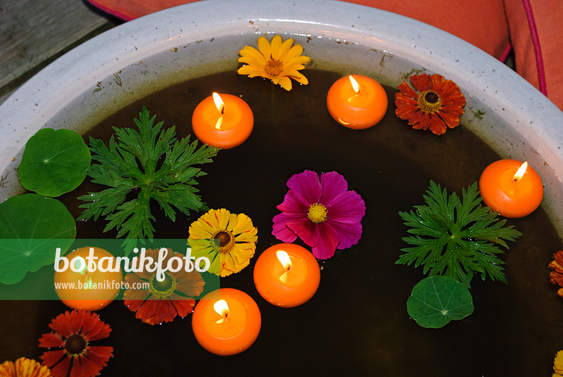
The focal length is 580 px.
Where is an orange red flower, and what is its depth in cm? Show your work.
Pixel: (162, 291)
Endpoints: (123, 301), (204, 282)
Size in pixels = √((204 - 123)² + (301 - 282)²) = 83 px
Actual size ≈ 5.7 cm
Depth = focal length · actual size / size in pixels = 580 · 5.7 / 83 = 39.8 cm
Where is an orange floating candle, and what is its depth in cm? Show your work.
Pixel: (226, 322)
Endpoints: (193, 329), (259, 313)
Size in pixels = √((259 - 193)² + (329 - 313)²) = 68 px
Actual size ≈ 4.4 cm
Depth = focal length · actual size / size in pixels = 580 · 4.4 / 68 = 37.5 cm
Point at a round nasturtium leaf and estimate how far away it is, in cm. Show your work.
Pixel: (54, 162)
Endpoints: (21, 185), (84, 142)
Size in pixels = √((84 - 21)² + (185 - 142)²) = 76 px
Actual size ≈ 5.4 cm
Depth = focal length · actual size / size in pixels = 580 · 5.4 / 76 = 41.2 cm
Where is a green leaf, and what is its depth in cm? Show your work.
Pixel: (145, 175)
Endpoints: (77, 218), (189, 140)
Size in pixels = √((189 - 77)² + (218 - 140)²) = 136 px
Actual size ≈ 9.8 cm
Depth = focal length · actual size / size in pixels = 580 · 9.8 / 136 = 41.8 cm
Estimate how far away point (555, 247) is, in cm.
41.4
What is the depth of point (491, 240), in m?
0.409
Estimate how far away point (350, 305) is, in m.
0.399
